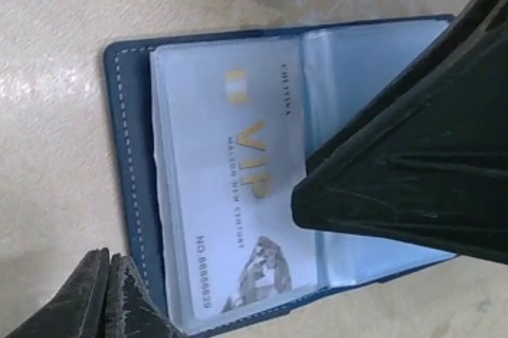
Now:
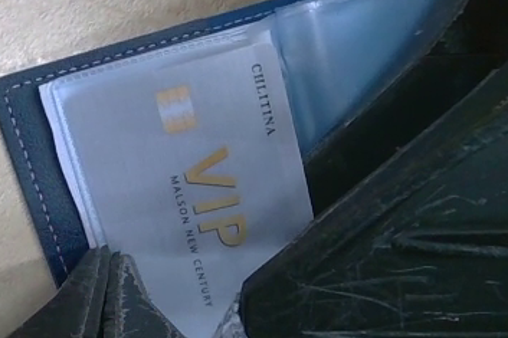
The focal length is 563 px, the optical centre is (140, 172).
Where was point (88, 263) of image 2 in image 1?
on the gripper
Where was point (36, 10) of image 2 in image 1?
out of view
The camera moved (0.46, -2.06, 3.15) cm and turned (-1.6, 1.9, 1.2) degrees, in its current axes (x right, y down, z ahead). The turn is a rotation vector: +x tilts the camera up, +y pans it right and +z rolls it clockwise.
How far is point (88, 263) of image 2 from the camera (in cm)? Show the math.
In image 1: it moves with the camera, so can't triangulate
Depth by eye ≈ 13.3 cm
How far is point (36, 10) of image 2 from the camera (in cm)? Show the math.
In image 1: out of view, so can't triangulate
Depth by eye ≈ 14.3 cm
